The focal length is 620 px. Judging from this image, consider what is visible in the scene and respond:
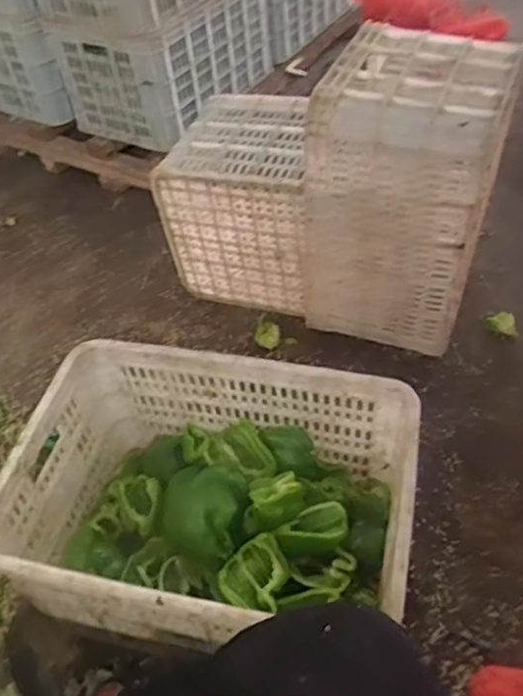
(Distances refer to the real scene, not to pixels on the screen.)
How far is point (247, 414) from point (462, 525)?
1.300 feet

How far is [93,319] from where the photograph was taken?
1.379 metres

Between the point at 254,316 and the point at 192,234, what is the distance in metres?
0.226

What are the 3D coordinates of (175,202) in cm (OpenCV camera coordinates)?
(-17.0, -28.6, 121.0)

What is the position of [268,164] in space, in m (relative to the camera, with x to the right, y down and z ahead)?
(0.013, -0.346, 1.156)

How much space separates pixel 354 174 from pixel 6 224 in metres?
1.041

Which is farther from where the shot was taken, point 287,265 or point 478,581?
point 287,265

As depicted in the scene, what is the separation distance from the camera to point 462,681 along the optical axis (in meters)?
0.863

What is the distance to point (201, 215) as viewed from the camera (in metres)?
1.214

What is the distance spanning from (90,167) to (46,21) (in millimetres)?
359

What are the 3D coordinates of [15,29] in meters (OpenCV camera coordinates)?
(-0.614, -0.794, 1.537)

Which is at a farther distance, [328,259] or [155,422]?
[328,259]

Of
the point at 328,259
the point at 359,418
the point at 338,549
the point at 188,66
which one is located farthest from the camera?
the point at 188,66

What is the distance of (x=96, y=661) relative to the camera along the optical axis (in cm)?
84.8

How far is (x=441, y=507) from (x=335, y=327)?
41.7cm

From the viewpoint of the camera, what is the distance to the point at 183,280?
1.382m

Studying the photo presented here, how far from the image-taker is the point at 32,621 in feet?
2.817

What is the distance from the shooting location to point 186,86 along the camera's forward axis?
1521 millimetres

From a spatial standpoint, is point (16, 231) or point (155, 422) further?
point (16, 231)

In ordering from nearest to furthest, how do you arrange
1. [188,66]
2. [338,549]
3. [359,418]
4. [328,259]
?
[338,549] → [359,418] → [328,259] → [188,66]

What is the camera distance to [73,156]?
5.730 ft

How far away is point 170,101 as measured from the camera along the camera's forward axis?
1.478 meters

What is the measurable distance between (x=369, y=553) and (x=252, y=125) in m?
0.842
